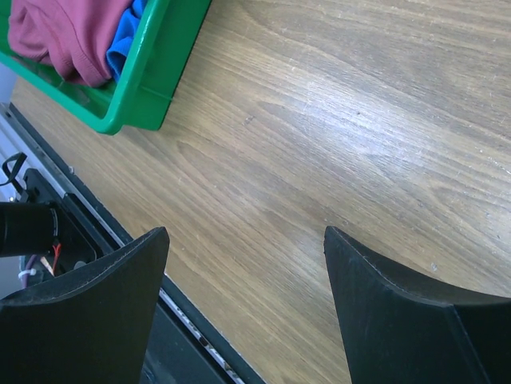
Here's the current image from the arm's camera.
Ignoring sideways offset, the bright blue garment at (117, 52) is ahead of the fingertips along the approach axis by 16.9cm.
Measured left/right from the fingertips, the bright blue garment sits 10.6cm left.
